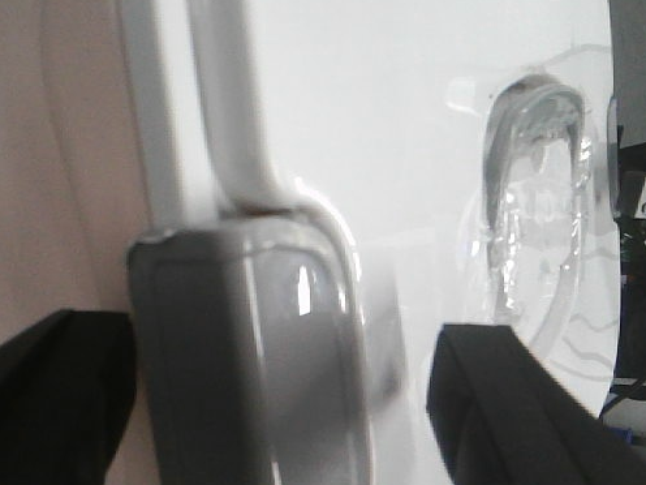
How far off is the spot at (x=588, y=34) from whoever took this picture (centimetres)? 27.2 centimetres.
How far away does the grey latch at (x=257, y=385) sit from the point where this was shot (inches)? Roughly 3.8 inches from the viewpoint.
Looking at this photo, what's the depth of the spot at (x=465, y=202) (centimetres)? Roughly 16.4 centimetres from the viewpoint.
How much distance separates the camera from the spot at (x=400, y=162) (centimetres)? Depth: 13.6 centimetres.
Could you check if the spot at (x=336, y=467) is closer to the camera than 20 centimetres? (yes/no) yes
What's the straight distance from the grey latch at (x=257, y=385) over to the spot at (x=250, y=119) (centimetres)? Estimated: 4.1 centimetres.
